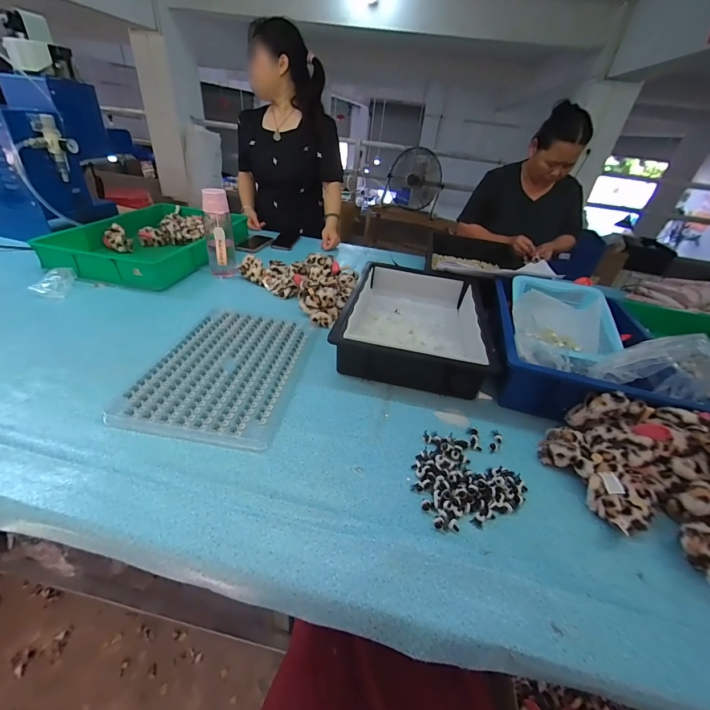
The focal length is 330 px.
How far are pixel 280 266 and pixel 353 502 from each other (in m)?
0.72

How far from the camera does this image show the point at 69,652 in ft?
2.75

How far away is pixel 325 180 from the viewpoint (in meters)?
1.34

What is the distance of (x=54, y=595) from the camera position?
2.971 ft

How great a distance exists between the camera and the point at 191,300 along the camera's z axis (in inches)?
33.20

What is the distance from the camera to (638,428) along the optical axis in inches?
19.86

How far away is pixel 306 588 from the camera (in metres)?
0.36

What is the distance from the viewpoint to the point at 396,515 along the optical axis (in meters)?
0.43

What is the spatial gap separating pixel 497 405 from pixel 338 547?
1.313 ft

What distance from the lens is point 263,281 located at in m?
0.94

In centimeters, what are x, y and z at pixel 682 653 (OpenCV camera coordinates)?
(34.5, 31.4, 35.0)

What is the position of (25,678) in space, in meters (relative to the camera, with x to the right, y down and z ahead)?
(-0.787, 0.774, 0.794)

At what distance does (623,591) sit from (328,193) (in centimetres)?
137.3

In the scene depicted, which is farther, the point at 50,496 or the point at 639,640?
the point at 50,496

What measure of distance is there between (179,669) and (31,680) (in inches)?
13.30

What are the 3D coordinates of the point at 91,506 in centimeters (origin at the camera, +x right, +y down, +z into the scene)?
(-31.9, 18.4, 40.2)

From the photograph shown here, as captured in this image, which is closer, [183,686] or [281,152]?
[183,686]

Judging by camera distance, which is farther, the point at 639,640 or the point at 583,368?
the point at 583,368

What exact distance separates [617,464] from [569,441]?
6.6 centimetres

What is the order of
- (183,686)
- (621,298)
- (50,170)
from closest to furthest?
1. (183,686)
2. (50,170)
3. (621,298)

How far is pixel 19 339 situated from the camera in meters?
0.67

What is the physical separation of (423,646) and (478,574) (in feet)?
0.31

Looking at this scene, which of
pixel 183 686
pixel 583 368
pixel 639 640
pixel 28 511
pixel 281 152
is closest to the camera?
pixel 639 640
